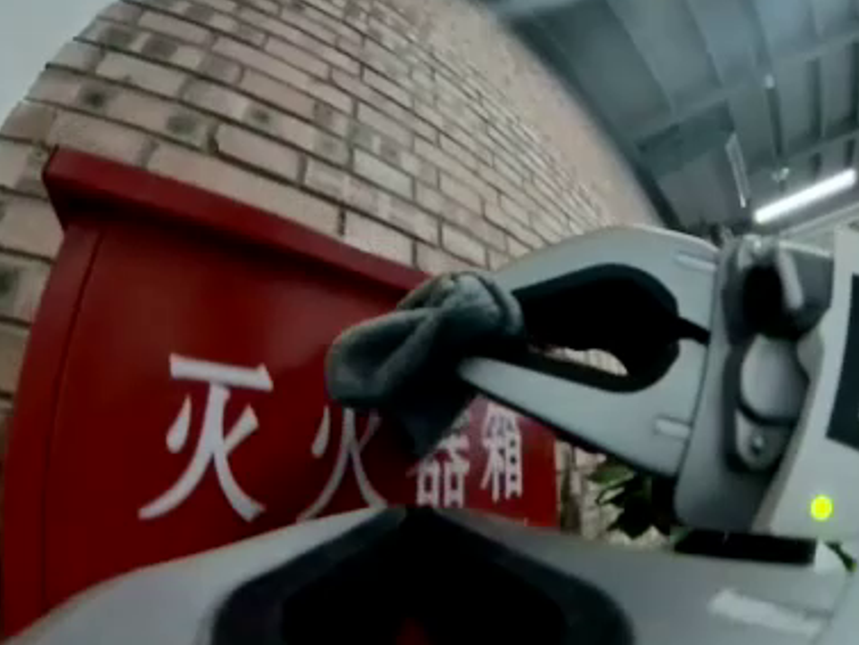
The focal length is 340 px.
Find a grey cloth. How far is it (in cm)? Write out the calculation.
Pixel: (395, 363)
Edges: (372, 409), (478, 275)
Apparent size = √((478 − 372)² + (409 − 275)²) = 171 px
True size ≈ 6.1 cm
Distance = focal length × true size / apparent size = 340 × 6.1 / 171 = 12.1 cm
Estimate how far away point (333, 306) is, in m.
0.17
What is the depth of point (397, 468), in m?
0.17
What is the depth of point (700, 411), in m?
0.09
